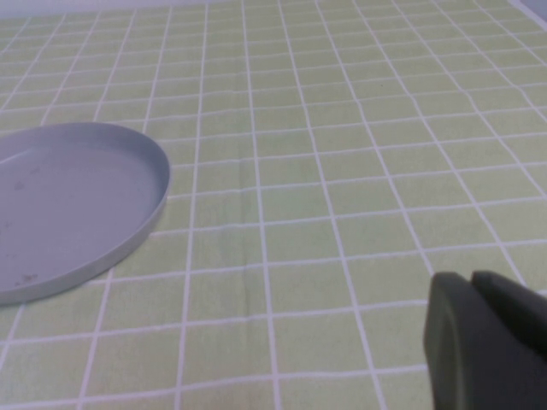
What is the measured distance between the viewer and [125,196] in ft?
1.20

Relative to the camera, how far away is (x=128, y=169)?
39.0 cm

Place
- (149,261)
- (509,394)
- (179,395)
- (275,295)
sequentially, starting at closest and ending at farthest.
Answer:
(509,394) → (179,395) → (275,295) → (149,261)

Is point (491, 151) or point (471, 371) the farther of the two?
point (491, 151)

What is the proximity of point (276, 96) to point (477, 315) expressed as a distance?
0.40 meters

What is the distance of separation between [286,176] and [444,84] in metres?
0.20

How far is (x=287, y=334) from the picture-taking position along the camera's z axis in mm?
272

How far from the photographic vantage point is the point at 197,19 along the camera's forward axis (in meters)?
0.63

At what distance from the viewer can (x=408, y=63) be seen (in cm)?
51.1

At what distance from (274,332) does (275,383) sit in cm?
3.0

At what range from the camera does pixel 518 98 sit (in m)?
0.45

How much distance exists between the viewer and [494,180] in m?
0.37

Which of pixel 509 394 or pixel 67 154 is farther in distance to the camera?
pixel 67 154

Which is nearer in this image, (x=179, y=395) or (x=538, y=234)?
(x=179, y=395)

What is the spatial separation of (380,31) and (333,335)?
0.41m

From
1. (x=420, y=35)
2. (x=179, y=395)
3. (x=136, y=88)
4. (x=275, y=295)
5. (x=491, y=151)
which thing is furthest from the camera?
(x=420, y=35)

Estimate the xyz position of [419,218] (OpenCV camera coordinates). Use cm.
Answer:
(10.0, 0.5, 33.8)

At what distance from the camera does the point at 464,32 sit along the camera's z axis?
564 mm

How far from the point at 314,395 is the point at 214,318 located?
6.9cm

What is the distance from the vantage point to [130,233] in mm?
336

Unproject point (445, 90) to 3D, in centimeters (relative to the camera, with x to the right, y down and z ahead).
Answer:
(16.2, -10.9, 46.7)

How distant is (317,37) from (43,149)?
0.32 m

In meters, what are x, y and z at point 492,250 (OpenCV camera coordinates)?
(0.137, 0.024, 0.314)
